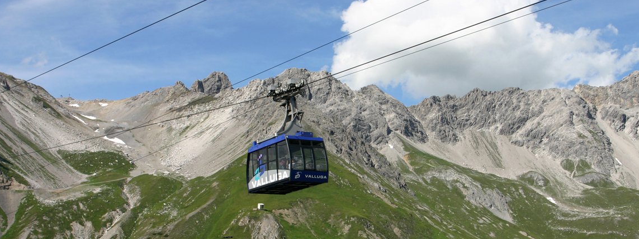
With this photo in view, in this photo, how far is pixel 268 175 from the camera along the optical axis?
208 feet

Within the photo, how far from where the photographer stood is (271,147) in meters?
63.5

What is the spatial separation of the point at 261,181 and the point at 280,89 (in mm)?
9900

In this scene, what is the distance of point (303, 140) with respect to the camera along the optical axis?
207ft

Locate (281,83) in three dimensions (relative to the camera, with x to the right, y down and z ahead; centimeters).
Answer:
(-399, -379, 6574)

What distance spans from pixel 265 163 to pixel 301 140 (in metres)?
4.57

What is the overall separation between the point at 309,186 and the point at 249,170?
25.2 feet

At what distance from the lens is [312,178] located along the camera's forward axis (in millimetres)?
62121

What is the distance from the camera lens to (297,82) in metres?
60.9

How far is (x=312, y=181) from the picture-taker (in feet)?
205

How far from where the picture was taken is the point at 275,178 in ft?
206

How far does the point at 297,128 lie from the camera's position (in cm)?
6523

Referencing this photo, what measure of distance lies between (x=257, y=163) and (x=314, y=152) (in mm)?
6739

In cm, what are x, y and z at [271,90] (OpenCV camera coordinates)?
(-481, -293, 6260)

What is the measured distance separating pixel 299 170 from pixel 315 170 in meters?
1.90

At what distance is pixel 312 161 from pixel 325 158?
4.83 ft

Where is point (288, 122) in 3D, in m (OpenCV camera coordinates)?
(-3.24, 0.26, 65.91)

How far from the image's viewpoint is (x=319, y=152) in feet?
209
